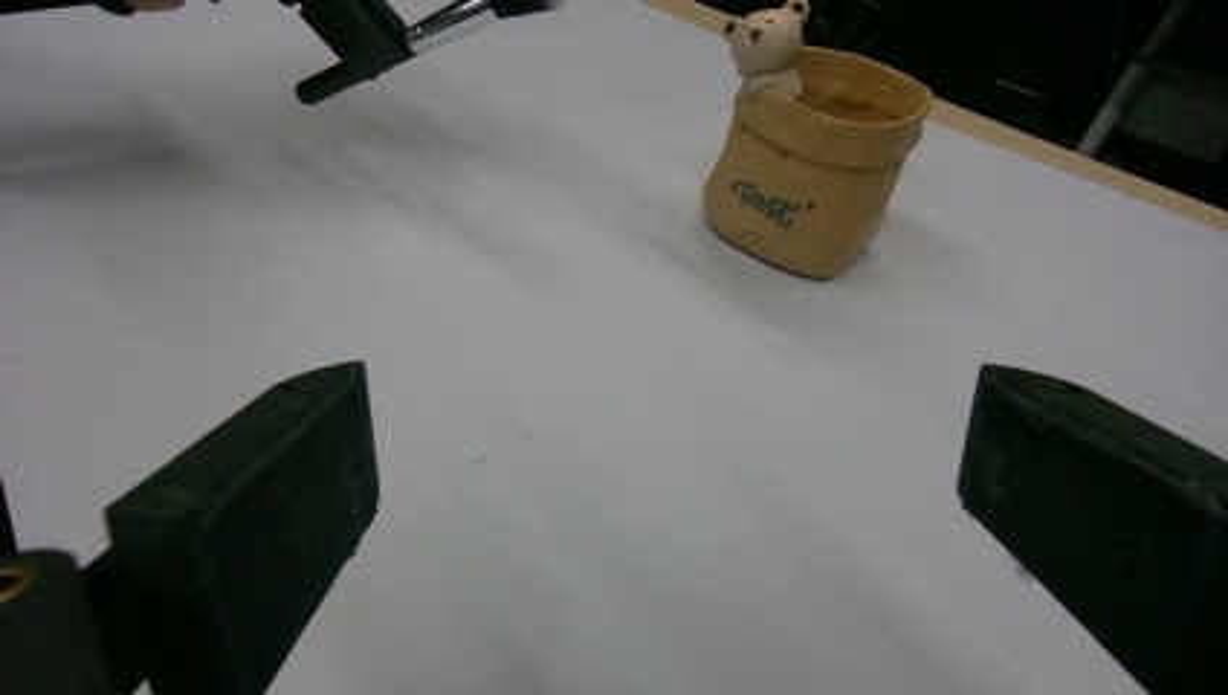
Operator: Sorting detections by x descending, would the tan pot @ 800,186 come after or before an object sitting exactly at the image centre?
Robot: before
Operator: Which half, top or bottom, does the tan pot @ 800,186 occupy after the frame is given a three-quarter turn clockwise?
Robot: top
